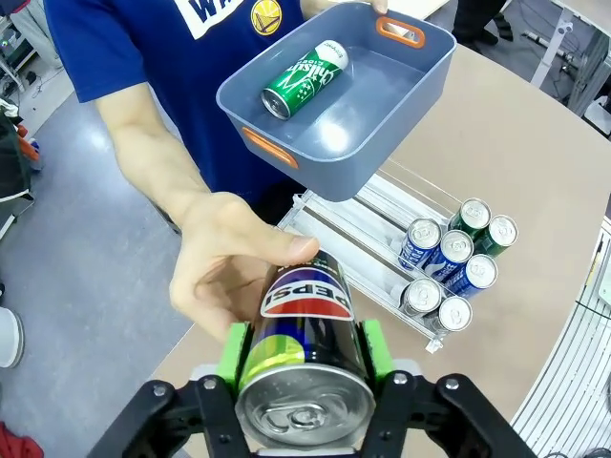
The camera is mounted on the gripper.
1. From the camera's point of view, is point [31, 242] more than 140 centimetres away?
Yes.
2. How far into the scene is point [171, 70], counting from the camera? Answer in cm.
44.3
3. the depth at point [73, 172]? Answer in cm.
197.2
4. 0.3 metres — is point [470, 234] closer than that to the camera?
No.
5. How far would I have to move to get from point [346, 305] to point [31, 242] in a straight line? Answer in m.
2.504
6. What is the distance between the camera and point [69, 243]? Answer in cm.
175.6
